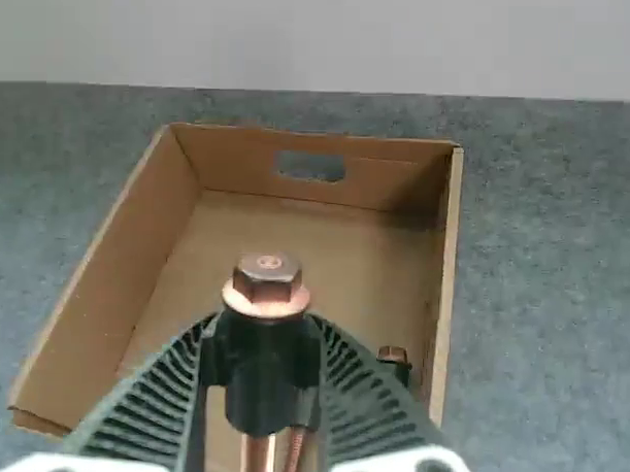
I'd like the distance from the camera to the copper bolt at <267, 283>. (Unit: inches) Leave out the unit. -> 4.1
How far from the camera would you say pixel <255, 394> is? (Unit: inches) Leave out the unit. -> 4.5
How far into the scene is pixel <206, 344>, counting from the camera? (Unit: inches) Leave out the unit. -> 4.3
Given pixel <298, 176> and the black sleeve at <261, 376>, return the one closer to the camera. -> black sleeve at <261, 376>
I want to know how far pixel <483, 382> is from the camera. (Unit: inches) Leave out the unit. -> 10.2
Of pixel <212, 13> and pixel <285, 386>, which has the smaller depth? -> pixel <285, 386>
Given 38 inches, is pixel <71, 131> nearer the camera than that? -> yes
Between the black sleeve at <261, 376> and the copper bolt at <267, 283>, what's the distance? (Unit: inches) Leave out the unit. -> 0.9
